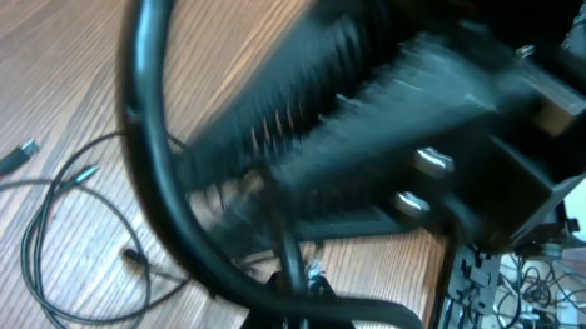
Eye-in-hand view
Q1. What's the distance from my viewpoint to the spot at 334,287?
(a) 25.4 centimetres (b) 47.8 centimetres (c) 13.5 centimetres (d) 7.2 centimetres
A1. b

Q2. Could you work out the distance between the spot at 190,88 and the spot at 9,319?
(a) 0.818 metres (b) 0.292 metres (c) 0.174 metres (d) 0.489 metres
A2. b

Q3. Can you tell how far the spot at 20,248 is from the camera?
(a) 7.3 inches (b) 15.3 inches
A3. b

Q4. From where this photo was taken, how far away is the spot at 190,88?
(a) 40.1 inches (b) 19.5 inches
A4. b

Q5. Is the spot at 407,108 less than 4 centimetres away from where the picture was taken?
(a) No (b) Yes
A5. a

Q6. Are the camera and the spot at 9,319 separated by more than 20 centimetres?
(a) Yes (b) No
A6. a

